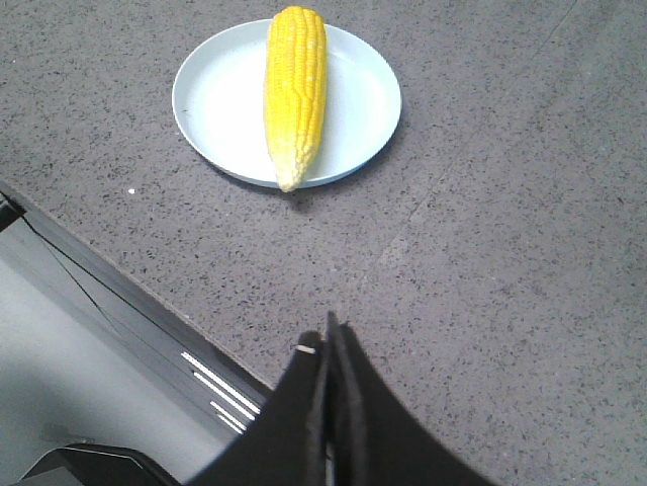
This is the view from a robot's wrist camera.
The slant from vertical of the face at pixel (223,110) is 89 deg.
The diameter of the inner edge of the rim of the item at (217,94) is 18 cm.
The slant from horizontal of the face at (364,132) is 20 deg.
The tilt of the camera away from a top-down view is 30 deg.
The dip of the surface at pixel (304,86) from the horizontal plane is 15 deg.
